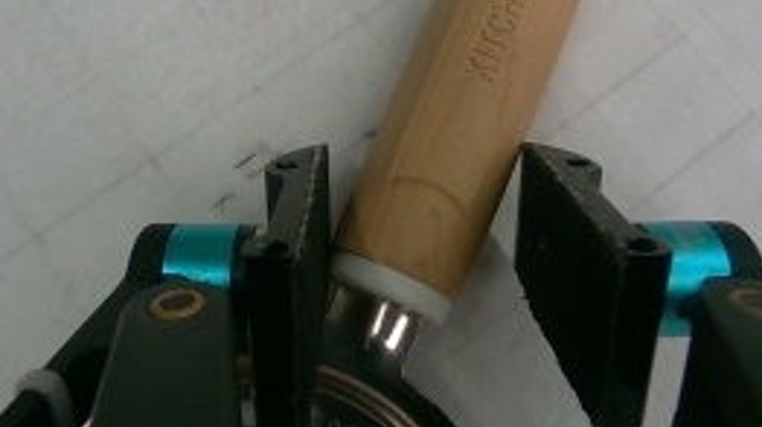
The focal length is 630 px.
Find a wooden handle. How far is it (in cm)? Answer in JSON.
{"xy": [417, 216], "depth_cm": 9.5}
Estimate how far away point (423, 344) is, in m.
0.11
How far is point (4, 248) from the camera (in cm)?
10.9
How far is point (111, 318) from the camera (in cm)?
6.8
